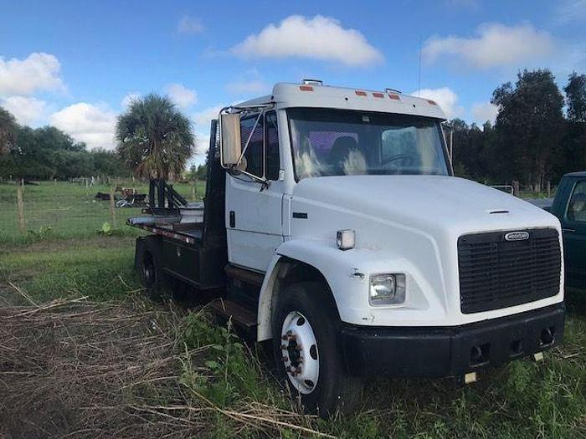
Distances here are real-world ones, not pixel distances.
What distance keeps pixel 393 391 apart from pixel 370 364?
3.54ft

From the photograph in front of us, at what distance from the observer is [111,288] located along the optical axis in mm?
8211

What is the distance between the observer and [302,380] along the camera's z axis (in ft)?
13.2

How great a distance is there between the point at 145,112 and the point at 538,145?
93.1 feet

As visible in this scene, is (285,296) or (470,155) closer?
(285,296)

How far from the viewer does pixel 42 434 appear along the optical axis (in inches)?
148

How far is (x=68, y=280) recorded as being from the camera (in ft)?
28.6

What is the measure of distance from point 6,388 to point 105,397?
95 cm

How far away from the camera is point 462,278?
11.4ft

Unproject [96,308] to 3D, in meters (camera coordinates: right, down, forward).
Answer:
(-2.49, 1.13, 6.83)

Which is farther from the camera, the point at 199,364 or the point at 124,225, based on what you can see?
the point at 124,225

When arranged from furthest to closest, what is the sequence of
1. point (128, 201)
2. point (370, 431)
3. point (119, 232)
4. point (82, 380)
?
point (128, 201)
point (119, 232)
point (82, 380)
point (370, 431)

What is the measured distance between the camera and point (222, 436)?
3.59 m

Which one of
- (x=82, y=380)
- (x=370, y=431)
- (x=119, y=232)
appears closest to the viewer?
(x=370, y=431)

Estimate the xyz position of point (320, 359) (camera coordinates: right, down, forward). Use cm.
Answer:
(19, 98, 378)

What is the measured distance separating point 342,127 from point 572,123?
40.8m

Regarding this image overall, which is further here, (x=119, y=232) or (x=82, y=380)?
(x=119, y=232)

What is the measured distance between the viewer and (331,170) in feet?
15.2

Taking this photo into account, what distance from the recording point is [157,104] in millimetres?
28172

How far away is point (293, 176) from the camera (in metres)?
4.59

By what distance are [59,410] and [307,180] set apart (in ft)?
8.57

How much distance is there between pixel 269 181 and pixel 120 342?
228cm

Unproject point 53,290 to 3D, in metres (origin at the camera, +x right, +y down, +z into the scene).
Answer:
(-3.61, 1.07, 8.12)
